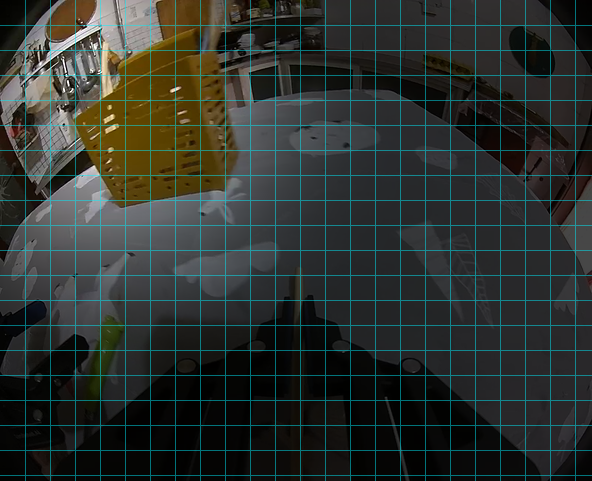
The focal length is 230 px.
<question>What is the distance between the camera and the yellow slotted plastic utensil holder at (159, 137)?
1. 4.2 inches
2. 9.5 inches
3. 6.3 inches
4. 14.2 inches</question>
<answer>3</answer>
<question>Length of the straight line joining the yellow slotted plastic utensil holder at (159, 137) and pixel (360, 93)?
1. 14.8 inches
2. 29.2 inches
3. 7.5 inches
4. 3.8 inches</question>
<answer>1</answer>
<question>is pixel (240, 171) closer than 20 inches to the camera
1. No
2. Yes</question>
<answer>2</answer>
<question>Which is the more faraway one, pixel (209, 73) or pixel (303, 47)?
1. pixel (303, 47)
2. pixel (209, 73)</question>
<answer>1</answer>
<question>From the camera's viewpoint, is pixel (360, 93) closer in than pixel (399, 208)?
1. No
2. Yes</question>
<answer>1</answer>
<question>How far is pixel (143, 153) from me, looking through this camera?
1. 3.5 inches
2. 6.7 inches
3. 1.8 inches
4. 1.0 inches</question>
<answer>2</answer>
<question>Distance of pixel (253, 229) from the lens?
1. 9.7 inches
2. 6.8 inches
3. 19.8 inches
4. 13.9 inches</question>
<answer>2</answer>
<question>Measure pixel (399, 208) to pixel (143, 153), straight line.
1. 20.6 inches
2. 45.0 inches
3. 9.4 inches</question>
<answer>3</answer>
